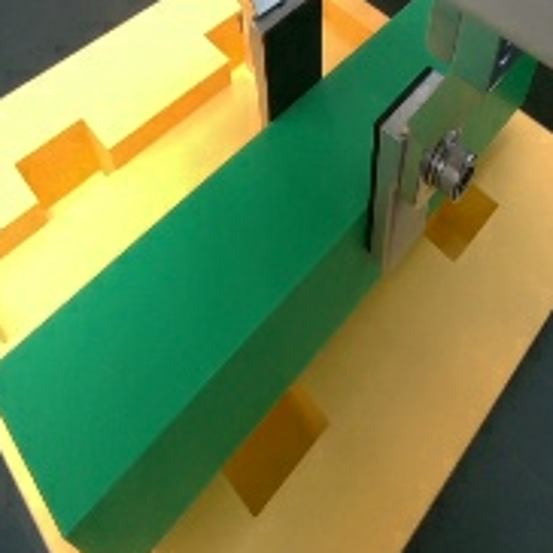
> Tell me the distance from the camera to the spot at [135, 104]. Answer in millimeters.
227
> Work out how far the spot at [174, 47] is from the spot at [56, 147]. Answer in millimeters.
69
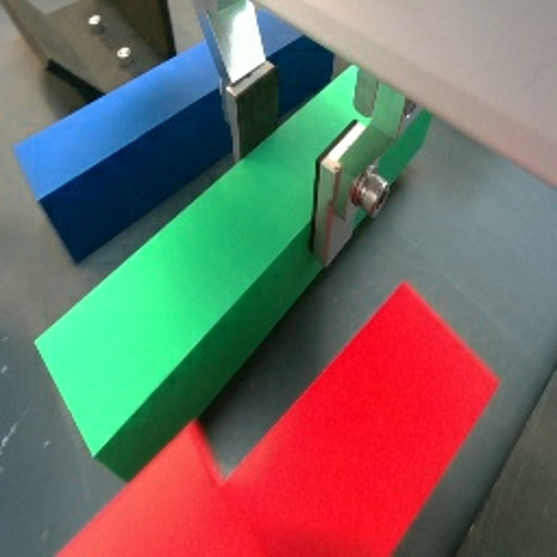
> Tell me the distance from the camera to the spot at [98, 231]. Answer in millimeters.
179
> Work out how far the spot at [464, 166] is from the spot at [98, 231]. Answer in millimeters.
217
